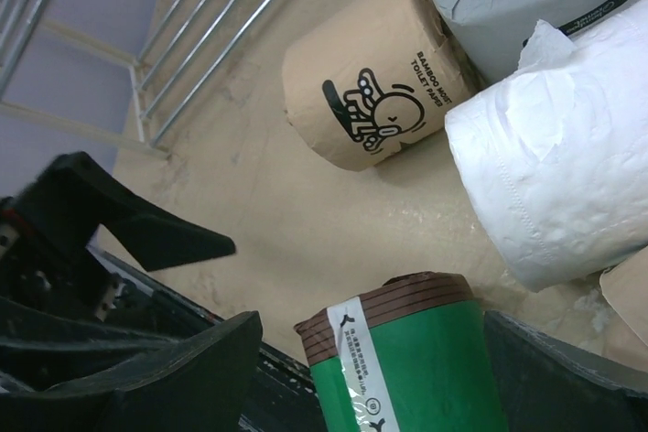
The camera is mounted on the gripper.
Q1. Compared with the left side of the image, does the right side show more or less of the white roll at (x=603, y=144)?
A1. more

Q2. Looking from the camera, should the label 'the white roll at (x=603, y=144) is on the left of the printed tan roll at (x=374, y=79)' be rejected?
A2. yes

